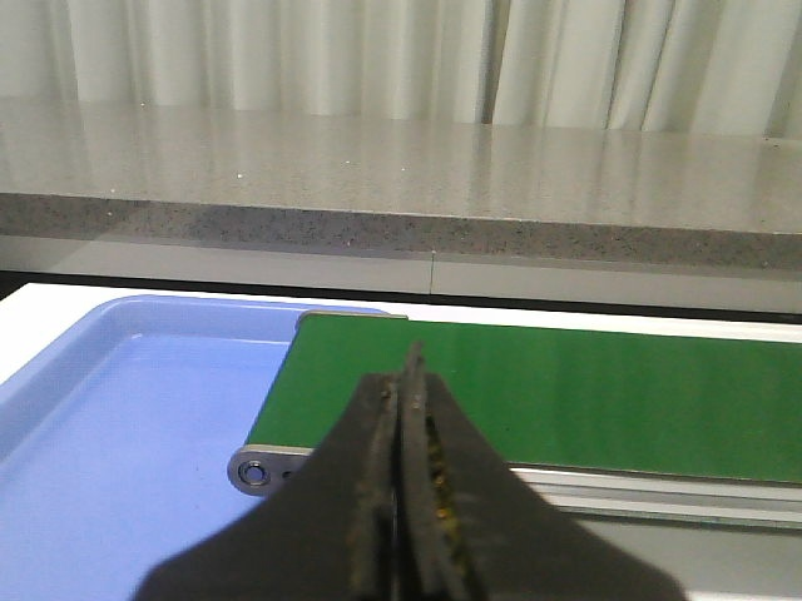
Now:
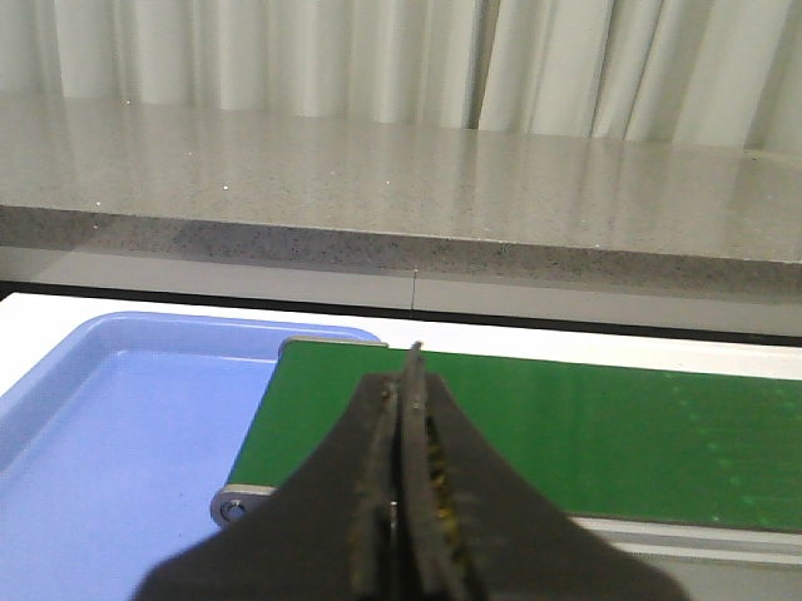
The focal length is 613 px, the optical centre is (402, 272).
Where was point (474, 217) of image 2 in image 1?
[492, 199]
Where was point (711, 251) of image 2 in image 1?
[739, 226]
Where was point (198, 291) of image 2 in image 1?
[213, 278]
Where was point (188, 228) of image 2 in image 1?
[202, 213]
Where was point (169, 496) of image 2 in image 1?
[185, 471]
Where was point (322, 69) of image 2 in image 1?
[334, 67]
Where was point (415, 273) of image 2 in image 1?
[433, 255]
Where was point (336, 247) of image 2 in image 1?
[352, 229]
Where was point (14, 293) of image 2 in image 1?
[28, 283]
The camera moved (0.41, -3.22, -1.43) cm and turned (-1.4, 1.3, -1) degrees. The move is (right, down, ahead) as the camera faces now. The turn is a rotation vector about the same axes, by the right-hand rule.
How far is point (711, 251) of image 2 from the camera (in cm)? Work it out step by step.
Match in image 1: (739, 226)
Lens distortion: small
Without the rotation = (739, 226) rotated by (1.4, -1.3, 1) degrees = (723, 217)
Parallax in y = 217 - 251 = -34 px
Pixels from centre = 217 - 272 = -55 px
Depth = (focal length * move down - pixels from centre * move ahead) / parallax = (613 * (-3.22) - (-55) * (-1.43)) / (-34) = (-1973.86 - 78.65) / (-34) = -2052.51 / (-34) = 60.4 cm
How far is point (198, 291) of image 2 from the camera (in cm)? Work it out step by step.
Match in image 1: (213, 278)
Lens distortion: small
Without the rotation = (213, 278) rotated by (1.4, -1.3, 1) degrees = (198, 260)
Parallax in y = 260 - 291 = -31 px
Pixels from centre = 260 - 272 = -12 px
Depth = (focal length * move down - pixels from centre * move ahead) / parallax = (613 * (-3.22) - (-12) * (-1.43)) / (-31) = (-1973.86 - 17.16) / (-31) = -1991.02 / (-31) = 64.2 cm
